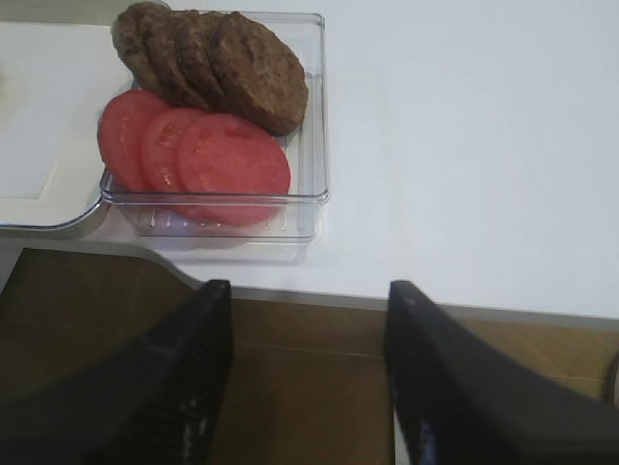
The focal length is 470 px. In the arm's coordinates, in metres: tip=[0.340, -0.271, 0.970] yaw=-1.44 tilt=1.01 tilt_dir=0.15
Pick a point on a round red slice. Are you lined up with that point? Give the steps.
Round red slice: pixel (130, 111)
Where the gripper would land, going straight down: (319, 439)
Offset right in the image ≈ -0.113 m
Offset up in the image ≈ 0.174 m
Image right, in the arm's axes = (cos(yaw), sin(yaw)) = (cos(-1.44), sin(-1.44)) = (0.130, -0.991)
Image up, in the arm's axes = (-sin(yaw), cos(yaw)) = (0.991, 0.130)
Move = offset right * image right + offset up * image up = -0.113 * (0.130, -0.991) + 0.174 * (0.991, 0.130) = (0.158, 0.135) m
New position = tip + move = (0.340, -0.271) + (0.158, 0.135) = (0.498, -0.136) m
Distance to move = sqrt(0.158^2 + 0.135^2) = 0.208 m
Lined up (within 0.02 m)? 0.208 >= 0.02, so no
